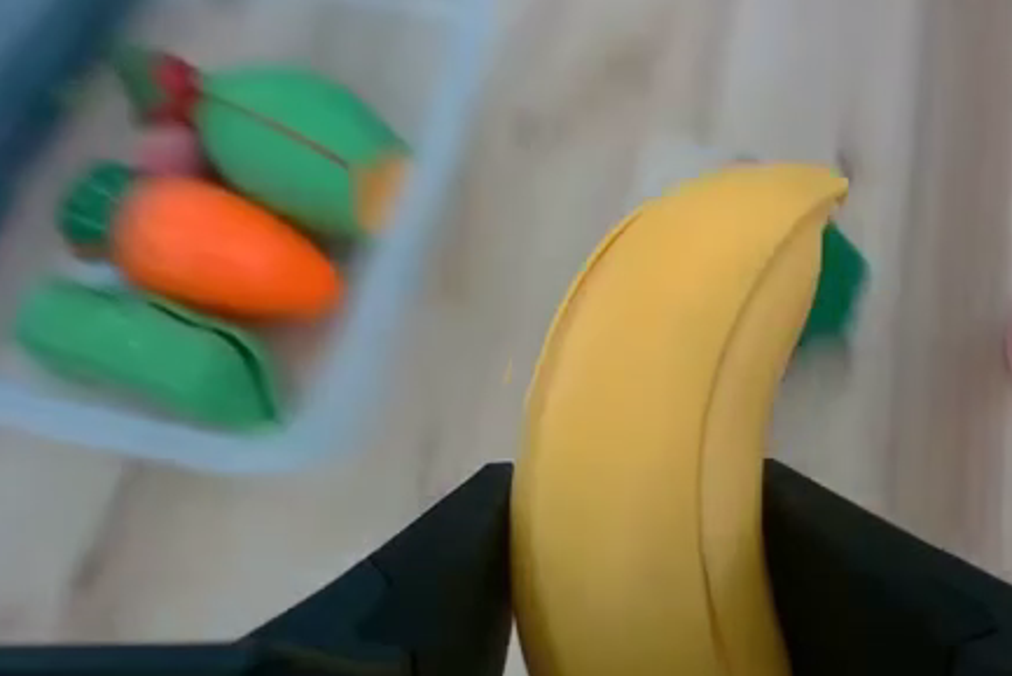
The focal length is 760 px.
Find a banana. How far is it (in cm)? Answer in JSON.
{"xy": [650, 637], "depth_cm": 7.9}
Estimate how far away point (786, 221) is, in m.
0.097
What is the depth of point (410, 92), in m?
0.298
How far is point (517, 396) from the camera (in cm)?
24.4
